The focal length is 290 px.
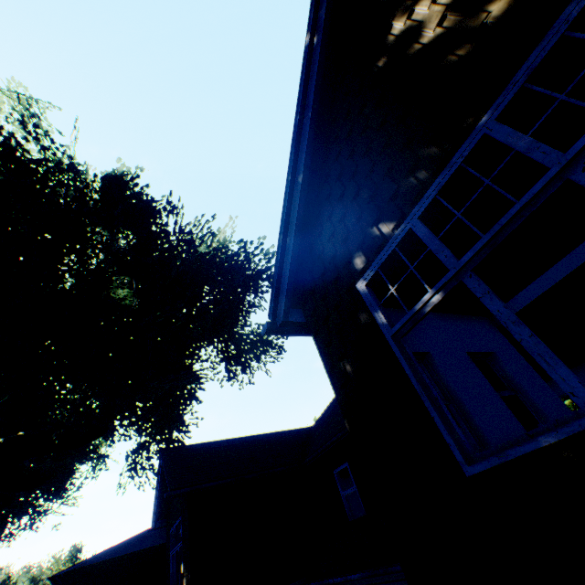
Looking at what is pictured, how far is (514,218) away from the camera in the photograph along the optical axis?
2150 mm

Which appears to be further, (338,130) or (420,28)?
(338,130)

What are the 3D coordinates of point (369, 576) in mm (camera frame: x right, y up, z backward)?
(1968, -7232, -7453)

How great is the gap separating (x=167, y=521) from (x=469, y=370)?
49.4 feet

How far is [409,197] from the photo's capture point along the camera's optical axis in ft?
9.73

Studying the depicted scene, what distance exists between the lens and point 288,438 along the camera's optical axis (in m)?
15.2

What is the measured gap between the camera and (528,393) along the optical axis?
5320 millimetres

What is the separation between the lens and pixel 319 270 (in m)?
4.30

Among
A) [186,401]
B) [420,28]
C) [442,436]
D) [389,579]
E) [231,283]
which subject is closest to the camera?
[442,436]

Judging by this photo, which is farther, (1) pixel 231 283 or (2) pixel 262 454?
(1) pixel 231 283

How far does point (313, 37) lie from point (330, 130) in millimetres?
1278

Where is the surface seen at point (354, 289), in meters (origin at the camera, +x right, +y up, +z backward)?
(0.76, 0.04, -3.58)

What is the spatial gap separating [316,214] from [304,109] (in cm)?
150

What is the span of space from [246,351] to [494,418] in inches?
650

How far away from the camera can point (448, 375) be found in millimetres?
4680

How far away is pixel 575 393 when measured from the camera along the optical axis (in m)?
1.78

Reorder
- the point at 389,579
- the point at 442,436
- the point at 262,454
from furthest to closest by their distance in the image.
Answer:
the point at 262,454
the point at 389,579
the point at 442,436

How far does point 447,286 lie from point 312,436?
14275 mm

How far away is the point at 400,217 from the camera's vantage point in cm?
305

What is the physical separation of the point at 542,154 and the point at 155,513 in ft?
57.6

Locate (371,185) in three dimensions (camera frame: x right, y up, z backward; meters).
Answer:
(0.94, 1.28, -3.48)

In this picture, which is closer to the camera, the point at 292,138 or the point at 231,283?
the point at 292,138

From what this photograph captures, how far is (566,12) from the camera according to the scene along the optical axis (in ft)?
6.40
